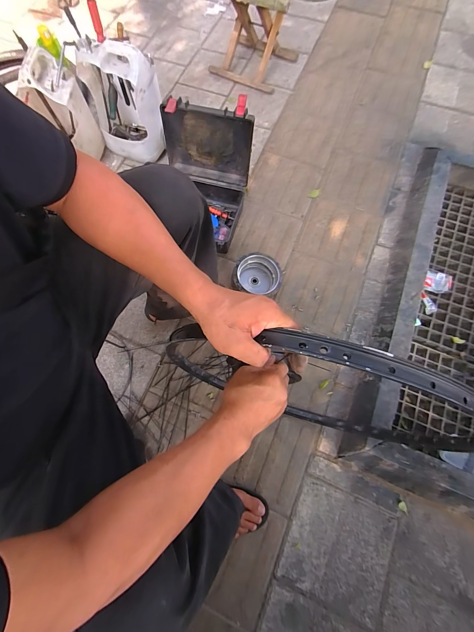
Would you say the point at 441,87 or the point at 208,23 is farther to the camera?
the point at 208,23

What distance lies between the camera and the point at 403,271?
931 mm

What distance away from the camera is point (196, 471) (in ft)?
1.08

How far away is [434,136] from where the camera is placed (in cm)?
113.9

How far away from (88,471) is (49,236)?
32.6 centimetres

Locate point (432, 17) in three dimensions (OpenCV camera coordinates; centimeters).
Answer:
(86.7, -134.5, 134.5)

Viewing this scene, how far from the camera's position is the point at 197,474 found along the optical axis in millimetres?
327

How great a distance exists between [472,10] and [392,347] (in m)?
1.68

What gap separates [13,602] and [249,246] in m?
0.93

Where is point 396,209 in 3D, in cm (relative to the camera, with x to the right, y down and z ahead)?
(54.5, -36.9, 103.2)

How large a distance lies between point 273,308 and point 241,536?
68.5 cm

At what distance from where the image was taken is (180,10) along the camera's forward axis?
135.8 centimetres

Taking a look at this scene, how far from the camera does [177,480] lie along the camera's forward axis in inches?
12.34

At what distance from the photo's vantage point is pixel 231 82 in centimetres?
120.6

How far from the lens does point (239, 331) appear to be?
0.32 meters

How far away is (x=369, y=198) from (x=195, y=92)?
2.849 ft

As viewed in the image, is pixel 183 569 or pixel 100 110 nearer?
pixel 183 569

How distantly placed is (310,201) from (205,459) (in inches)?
37.83

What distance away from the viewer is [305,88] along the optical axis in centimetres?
121.3

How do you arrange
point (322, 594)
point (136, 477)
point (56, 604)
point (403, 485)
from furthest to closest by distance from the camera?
point (403, 485)
point (322, 594)
point (136, 477)
point (56, 604)

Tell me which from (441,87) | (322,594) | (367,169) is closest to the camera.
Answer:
(322,594)

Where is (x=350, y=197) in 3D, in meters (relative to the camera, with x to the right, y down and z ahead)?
(0.396, -0.424, 1.047)

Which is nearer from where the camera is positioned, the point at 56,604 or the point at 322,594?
the point at 56,604
